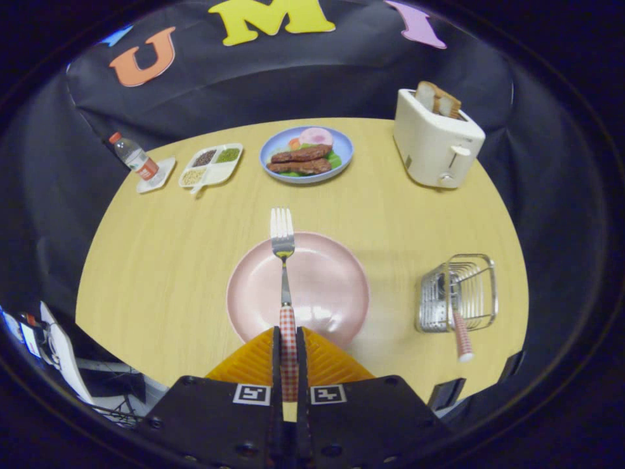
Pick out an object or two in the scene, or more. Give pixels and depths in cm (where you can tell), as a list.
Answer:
- wire cutlery holder (458,293)
- fork (283,253): 18.0 cm
- white toaster (436,140): 26.0 cm
- round wooden table (159,260): 33.1 cm
- small bottle (133,157): 34.0 cm
- divided white dish (211,165): 43.4 cm

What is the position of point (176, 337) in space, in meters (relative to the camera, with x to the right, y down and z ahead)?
(-0.223, 0.198, 0.251)

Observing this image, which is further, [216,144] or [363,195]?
[216,144]

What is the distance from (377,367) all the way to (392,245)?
212 millimetres

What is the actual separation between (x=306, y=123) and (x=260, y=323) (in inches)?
22.56

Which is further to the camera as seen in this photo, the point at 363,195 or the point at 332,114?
the point at 332,114

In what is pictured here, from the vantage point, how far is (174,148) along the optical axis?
0.55 m

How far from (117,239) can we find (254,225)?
0.41 meters

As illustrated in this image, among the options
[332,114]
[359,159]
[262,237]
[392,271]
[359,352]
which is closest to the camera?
[359,352]

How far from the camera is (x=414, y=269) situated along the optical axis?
0.29 metres

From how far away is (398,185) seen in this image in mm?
386

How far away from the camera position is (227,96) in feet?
1.66

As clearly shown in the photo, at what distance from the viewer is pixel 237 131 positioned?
1.765 ft

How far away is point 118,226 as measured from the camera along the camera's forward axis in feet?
1.30

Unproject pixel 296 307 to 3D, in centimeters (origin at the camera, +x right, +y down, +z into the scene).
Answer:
(-2.1, 11.6, 27.4)

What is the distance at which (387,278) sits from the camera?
0.29 m

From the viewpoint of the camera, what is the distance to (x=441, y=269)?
0.765 feet

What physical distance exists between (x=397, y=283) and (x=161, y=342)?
0.41 meters
